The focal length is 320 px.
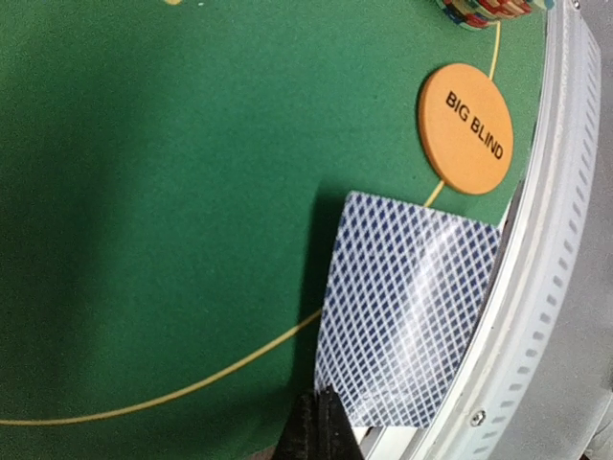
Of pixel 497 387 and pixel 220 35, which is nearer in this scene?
pixel 220 35

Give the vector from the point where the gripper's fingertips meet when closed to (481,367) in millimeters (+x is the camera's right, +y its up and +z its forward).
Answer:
(77, -8, 37)

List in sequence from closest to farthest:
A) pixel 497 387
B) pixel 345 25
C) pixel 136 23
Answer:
1. pixel 136 23
2. pixel 345 25
3. pixel 497 387

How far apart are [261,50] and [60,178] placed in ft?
0.20

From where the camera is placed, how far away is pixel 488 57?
0.348 ft

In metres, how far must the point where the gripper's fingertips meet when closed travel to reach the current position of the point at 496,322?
0.09

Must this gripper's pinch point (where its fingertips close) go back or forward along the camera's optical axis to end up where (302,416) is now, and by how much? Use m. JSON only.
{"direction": "back", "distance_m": 0.018}

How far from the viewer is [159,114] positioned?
0.07m

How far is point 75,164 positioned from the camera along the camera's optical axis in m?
0.06

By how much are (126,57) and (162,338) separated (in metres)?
0.07

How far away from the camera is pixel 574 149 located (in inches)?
5.53

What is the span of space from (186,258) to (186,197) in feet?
0.05

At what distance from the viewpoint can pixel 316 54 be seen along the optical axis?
81 millimetres

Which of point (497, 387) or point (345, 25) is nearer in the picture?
point (345, 25)

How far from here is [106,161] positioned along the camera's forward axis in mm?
66

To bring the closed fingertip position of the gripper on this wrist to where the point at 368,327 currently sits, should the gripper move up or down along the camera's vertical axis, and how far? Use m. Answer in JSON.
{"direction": "up", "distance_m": 0.029}

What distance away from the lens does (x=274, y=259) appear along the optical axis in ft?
0.28

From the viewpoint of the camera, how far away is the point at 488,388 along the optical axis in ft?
0.45

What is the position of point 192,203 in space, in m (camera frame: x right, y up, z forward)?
(-0.031, 0.009, 0.076)

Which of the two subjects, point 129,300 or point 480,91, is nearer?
point 129,300

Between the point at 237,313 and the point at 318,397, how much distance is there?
34mm

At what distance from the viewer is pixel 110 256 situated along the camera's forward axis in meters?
0.07

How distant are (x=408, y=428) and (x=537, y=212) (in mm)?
117

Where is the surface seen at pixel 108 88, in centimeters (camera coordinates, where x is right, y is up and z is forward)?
(-5.1, 3.7, 6.3)

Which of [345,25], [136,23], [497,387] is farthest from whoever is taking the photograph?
[497,387]

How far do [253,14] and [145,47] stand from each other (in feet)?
0.10

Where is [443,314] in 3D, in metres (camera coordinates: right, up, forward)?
(0.036, -0.021, 0.085)
